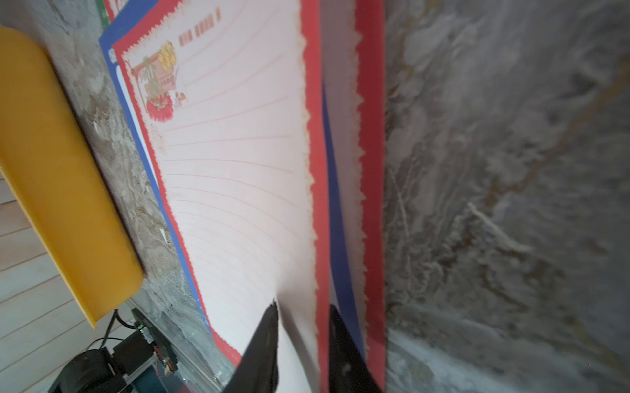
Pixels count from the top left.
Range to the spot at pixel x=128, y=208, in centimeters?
26.4cm
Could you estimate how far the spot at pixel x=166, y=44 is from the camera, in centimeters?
10.4cm
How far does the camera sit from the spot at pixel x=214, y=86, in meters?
0.091m
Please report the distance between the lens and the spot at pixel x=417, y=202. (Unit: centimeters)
6.8cm
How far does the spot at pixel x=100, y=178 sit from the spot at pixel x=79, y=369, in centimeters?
34.2cm
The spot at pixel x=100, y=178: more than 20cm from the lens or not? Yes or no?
yes
